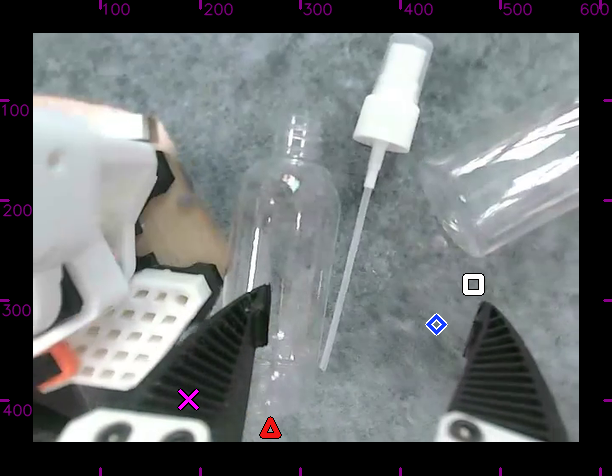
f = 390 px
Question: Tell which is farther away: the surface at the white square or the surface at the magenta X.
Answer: the surface at the white square

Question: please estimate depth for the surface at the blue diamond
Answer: ~0.190 m

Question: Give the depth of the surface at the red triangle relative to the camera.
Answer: ~0.201 m

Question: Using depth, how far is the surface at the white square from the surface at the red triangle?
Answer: ~0.125 m

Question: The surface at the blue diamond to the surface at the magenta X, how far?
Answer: ~0.138 m

